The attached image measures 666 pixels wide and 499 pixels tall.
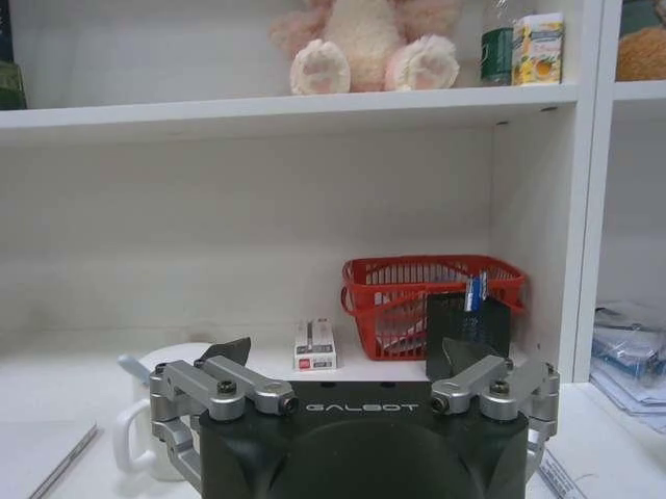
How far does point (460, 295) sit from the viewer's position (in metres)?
0.515

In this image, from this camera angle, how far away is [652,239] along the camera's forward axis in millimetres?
691

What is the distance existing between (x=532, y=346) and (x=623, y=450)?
18.9cm

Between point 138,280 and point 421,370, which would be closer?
point 421,370

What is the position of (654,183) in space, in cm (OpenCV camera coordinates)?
(54.5, -11.6, 67.3)

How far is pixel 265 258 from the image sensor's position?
0.715m

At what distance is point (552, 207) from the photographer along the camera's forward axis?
1.615ft

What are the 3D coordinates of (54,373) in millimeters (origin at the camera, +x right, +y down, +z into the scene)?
(-392, 174, 579)

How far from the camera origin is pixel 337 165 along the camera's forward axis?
681mm

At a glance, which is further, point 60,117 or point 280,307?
point 280,307

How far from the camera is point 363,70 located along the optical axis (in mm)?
511

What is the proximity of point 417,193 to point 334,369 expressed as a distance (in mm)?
324

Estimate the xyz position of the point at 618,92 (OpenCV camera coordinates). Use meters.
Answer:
(0.309, -0.171, 0.428)

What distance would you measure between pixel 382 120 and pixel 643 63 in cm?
28.4

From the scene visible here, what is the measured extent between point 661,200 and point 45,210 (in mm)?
1057

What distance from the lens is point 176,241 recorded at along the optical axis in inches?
28.08

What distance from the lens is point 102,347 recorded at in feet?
2.175

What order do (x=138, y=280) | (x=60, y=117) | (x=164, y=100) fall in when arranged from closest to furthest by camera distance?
1. (x=60, y=117)
2. (x=164, y=100)
3. (x=138, y=280)

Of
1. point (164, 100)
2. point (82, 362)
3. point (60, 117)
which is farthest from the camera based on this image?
point (164, 100)

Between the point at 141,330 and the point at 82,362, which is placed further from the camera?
the point at 141,330

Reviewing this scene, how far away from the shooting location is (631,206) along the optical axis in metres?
0.682

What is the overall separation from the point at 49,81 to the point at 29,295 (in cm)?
38.0

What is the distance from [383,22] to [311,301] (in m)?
0.449
